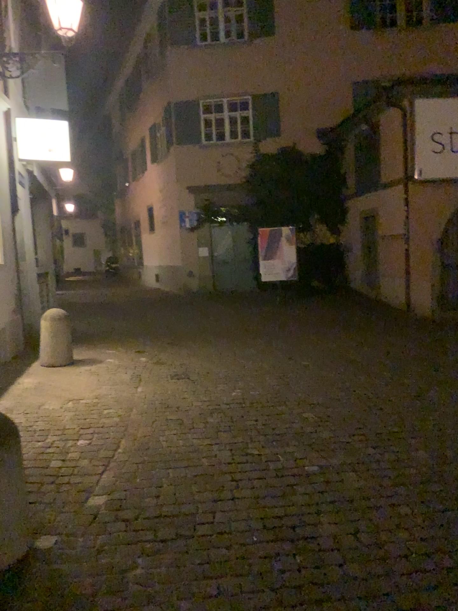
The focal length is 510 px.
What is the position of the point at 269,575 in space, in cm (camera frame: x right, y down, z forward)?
(18, 122, 224)

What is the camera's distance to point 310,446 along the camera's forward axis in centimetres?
368

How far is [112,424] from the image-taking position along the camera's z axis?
4094 millimetres

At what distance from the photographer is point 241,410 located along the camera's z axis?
174 inches

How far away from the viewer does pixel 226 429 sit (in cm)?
400

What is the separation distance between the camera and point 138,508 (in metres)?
2.81

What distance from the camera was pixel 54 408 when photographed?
4.52 m

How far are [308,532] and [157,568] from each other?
2.55 ft

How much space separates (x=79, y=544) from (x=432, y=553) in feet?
5.59

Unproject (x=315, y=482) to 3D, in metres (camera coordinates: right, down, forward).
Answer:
(0.53, 1.13, 3.12)

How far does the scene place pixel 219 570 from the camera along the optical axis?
7.45 ft

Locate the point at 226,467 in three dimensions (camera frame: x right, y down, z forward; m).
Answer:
(-0.01, 1.11, 3.33)

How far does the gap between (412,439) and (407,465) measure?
1.54ft

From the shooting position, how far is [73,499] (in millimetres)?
2916

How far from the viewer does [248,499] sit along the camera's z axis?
2.92 meters
